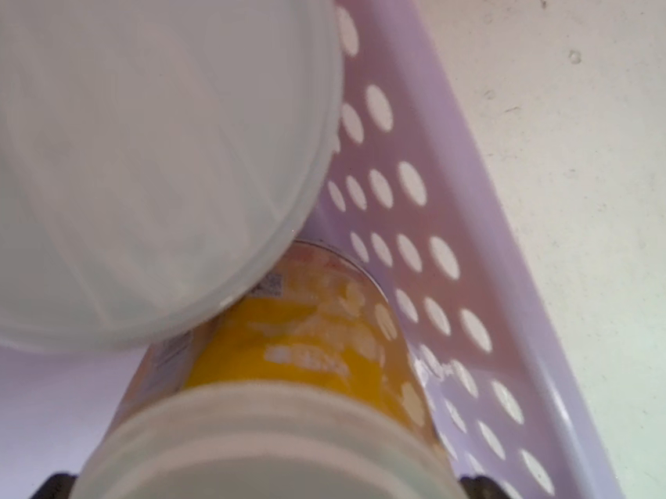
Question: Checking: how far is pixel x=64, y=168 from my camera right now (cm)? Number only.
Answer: 6.5

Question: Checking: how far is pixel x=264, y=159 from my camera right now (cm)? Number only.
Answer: 7.1

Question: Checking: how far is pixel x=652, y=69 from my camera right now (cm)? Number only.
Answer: 19.0

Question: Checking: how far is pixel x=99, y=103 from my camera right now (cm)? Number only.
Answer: 6.5

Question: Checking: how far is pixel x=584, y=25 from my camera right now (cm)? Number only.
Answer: 18.2

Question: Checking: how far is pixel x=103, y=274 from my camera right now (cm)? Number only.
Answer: 6.8

